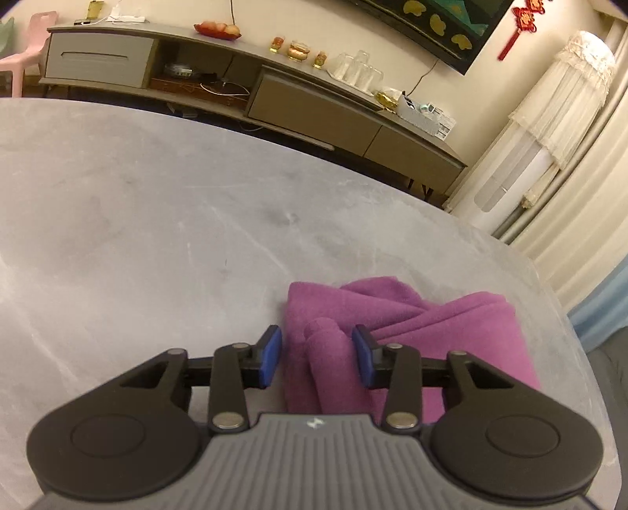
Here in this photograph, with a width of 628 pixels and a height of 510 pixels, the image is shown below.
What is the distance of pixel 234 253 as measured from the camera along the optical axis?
0.200m

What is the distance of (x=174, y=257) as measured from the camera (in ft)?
0.568

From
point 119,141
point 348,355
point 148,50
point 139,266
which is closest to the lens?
point 348,355

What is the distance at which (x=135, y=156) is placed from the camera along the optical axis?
0.218 meters

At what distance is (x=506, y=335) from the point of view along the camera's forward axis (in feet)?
0.549

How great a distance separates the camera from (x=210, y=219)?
0.211 metres

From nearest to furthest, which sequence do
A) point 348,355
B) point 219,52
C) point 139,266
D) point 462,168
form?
point 348,355 < point 139,266 < point 219,52 < point 462,168

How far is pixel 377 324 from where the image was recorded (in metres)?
0.166

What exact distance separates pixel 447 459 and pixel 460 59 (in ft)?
5.774

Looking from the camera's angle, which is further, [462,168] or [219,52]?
[462,168]

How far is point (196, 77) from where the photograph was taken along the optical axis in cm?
103.4

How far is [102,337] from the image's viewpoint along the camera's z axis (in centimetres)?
11.9

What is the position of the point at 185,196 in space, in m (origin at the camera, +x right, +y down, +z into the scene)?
(-0.103, -0.057, 0.213)

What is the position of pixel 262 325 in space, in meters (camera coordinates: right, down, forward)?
(-0.031, 0.034, 0.172)

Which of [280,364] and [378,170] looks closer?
[280,364]

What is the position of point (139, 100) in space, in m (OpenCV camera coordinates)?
(-0.823, -0.786, 1.027)

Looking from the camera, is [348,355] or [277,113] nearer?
[348,355]

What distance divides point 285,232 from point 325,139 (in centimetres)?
111.5

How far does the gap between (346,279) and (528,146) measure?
1720mm

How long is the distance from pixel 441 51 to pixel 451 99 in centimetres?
35.8

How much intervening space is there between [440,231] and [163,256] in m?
0.365

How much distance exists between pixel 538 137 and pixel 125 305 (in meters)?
1.859

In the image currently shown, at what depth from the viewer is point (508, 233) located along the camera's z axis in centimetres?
164.3
